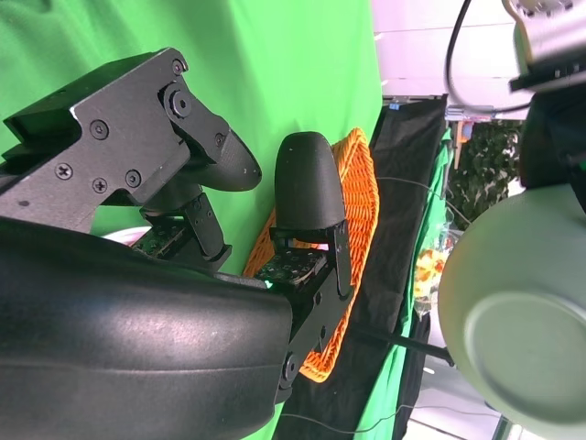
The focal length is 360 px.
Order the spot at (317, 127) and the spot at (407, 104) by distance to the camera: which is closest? The spot at (317, 127).
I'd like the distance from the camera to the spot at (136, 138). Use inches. 3.8 inches.
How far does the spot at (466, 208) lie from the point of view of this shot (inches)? 154.9 inches.
